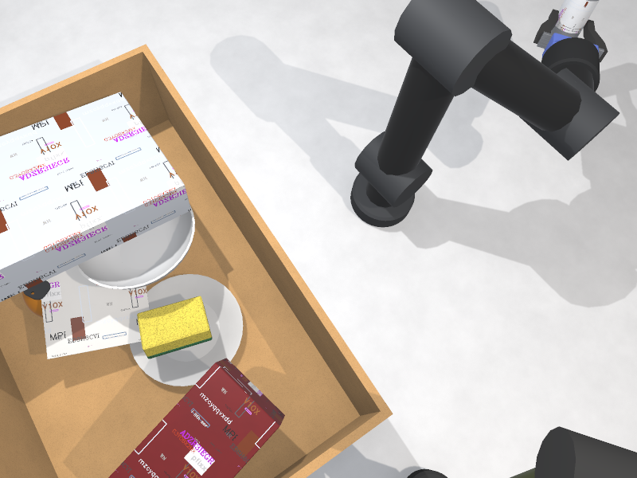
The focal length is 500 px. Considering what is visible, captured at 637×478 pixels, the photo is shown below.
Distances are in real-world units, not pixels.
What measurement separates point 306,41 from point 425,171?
0.415 m

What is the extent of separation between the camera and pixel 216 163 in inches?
25.83

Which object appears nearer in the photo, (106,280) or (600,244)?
(106,280)

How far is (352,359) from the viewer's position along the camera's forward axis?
57.6 centimetres

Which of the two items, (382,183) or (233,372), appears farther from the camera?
(382,183)

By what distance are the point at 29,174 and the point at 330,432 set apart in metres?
0.521

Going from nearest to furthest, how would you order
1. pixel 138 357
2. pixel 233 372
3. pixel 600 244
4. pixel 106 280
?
1. pixel 233 372
2. pixel 106 280
3. pixel 138 357
4. pixel 600 244

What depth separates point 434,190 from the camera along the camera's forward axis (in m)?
0.854

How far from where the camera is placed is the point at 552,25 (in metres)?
0.754

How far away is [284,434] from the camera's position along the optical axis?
27.48 inches

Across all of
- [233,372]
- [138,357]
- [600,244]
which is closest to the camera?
[233,372]

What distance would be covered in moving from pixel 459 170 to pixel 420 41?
16.42 inches

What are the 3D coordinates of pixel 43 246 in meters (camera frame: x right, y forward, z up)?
(-0.312, 0.568, -0.009)

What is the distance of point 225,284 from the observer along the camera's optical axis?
30.30 inches

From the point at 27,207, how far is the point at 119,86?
24.4 cm

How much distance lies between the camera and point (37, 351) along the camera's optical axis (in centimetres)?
71.8

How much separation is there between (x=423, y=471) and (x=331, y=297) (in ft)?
0.891

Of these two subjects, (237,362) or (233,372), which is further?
(237,362)

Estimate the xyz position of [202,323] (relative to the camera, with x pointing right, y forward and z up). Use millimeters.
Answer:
(-153, 662, -112)

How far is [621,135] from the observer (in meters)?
0.918

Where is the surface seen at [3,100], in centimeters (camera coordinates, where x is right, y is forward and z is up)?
(-54.5, 86.6, 23.9)

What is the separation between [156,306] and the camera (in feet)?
2.431

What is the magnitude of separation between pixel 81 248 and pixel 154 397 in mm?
242
